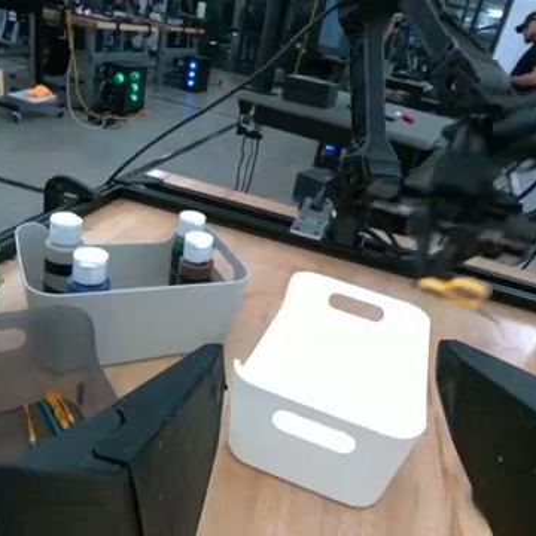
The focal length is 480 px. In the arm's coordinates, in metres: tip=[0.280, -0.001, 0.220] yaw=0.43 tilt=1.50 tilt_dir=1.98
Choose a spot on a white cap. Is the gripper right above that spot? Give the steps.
White cap: at (197, 250)
Where the gripper would land: below the picture
Offset right in the picture ≈ -0.065 m
Offset up in the picture ≈ 0.330 m
Picture right, in the arm's axes = (cos(yaw), sin(yaw)) = (cos(0.43), sin(0.43)) = (0.909, 0.417)
Picture up, in the arm's axes = (-sin(yaw), cos(yaw)) = (-0.417, 0.909)
Move = offset right · picture right + offset up · picture up = -0.065 · (0.909, 0.417) + 0.330 · (-0.417, 0.909) = (-0.197, 0.273) m
Target = tip + move = (0.280, -0.001) + (-0.197, 0.273) = (0.083, 0.272) m
Length of the move = √((-0.197)² + 0.273²) = 0.337 m
Lined up (within 0.02 m)? 0.337 ≥ 0.02, so no
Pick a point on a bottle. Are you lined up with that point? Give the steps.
Bottle: at (88, 280)
Where the gripper would land: below the picture
Offset right in the picture ≈ -0.138 m
Offset up in the picture ≈ 0.254 m
Picture right, in the arm's axes = (cos(yaw), sin(yaw)) = (cos(0.43), sin(0.43)) = (0.909, 0.417)
Picture up, in the arm's axes = (-sin(yaw), cos(yaw)) = (-0.417, 0.909)
Move = offset right · picture right + offset up · picture up = -0.138 · (0.909, 0.417) + 0.254 · (-0.417, 0.909) = (-0.231, 0.173) m
Target = tip + move = (0.280, -0.001) + (-0.231, 0.173) = (0.049, 0.172) m
Length of the move = √((-0.231)² + 0.173²) = 0.289 m
Lined up (within 0.02 m)? 0.289 ≥ 0.02, so no
